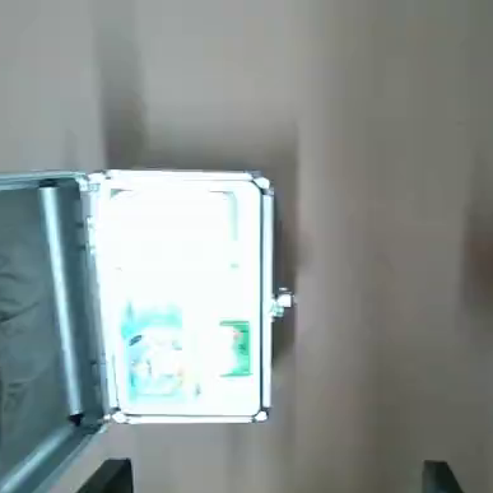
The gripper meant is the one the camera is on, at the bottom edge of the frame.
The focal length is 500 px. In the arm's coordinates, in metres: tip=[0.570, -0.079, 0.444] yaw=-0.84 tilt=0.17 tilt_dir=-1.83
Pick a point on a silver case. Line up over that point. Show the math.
Silver case: pixel (157, 303)
Going straight down, the gripper lands at: (270, 269)
Offset right in the image ≈ -0.116 m
Offset up in the image ≈ -0.037 m
Image right, in the arm's axes = (cos(yaw), sin(yaw)) = (cos(-0.84), sin(-0.84)) = (0.667, -0.745)
Image up, in the arm's axes = (-sin(yaw), cos(yaw)) = (0.745, 0.667)
Move = offset right × image right + offset up × image up = -0.116 × (0.667, -0.745) + (-0.037) × (0.745, 0.667) = (-0.105, 0.062) m
Goal = tip + move = (0.570, -0.079) + (-0.105, 0.062) = (0.465, -0.017) m
Length of the move = √((-0.105)² + 0.062²) = 0.122 m
Lined up before the move (within 0.02 m)? 0.122 ≥ 0.02, so no
